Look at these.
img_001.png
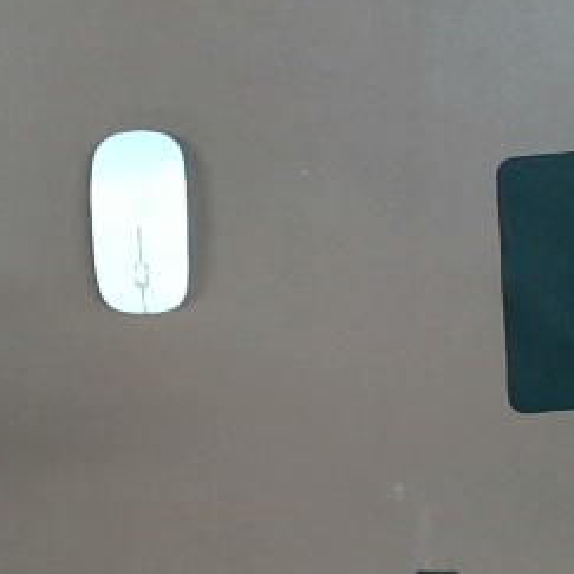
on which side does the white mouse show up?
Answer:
Left
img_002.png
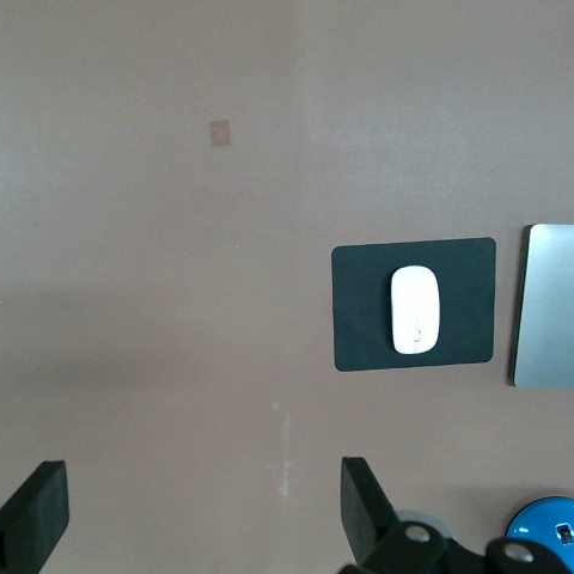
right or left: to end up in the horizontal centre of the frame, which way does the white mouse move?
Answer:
Left
